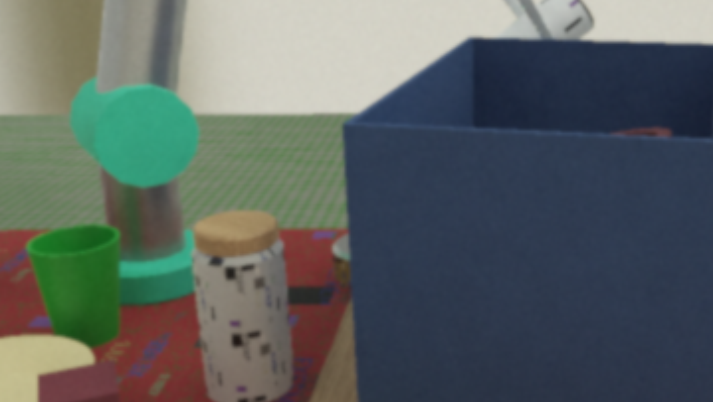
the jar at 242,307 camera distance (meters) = 0.662
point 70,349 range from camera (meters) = 0.770
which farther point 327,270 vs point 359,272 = point 327,270
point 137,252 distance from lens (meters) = 0.888
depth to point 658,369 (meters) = 0.579
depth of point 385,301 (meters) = 0.631
